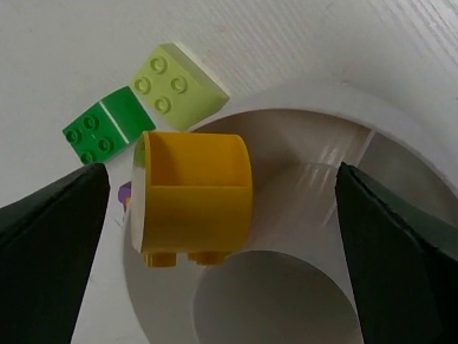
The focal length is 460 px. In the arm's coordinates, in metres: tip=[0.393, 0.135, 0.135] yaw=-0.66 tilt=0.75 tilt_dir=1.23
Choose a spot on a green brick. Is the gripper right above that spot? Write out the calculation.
Green brick: pixel (116, 121)
Going straight down, the gripper lands at: (221, 174)
Gap right in the image ~ -0.102 m
Gap up in the image ~ -0.007 m, after correcting for the viewing angle (in raw pixels, the point is above the landing spot)
Image right, in the arm's axes = (cos(yaw), sin(yaw)) = (cos(-0.66), sin(-0.66)) = (0.790, -0.613)
Image up, in the arm's axes = (-sin(yaw), cos(yaw)) = (0.613, 0.790)
Move = gap right * image right + gap up * image up = -0.102 * (0.790, -0.613) + (-0.007) * (0.613, 0.790) = (-0.085, 0.057) m
New position = tip + move = (0.393, 0.135) + (-0.085, 0.057) = (0.308, 0.192) m
Length of the move = sqrt((-0.085)**2 + 0.057**2) = 0.102 m
Lined up (within 0.02 m)? 0.102 >= 0.02, so no
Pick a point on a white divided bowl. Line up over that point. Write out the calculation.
White divided bowl: pixel (262, 325)
Going straight down, the gripper lands at: (221, 174)
Gap right in the image ~ 0.011 m
Gap up in the image ~ -0.062 m
Image right, in the arm's axes = (cos(yaw), sin(yaw)) = (cos(-0.66), sin(-0.66)) = (0.790, -0.613)
Image up, in the arm's axes = (-sin(yaw), cos(yaw)) = (0.613, 0.790)
Move = gap right * image right + gap up * image up = 0.011 * (0.790, -0.613) + (-0.062) * (0.613, 0.790) = (-0.029, -0.056) m
New position = tip + move = (0.393, 0.135) + (-0.029, -0.056) = (0.364, 0.079) m
Length of the move = sqrt((-0.029)**2 + (-0.056)**2) = 0.063 m
Lined up to begin with (within 0.02 m)? 0.063 >= 0.02, so no
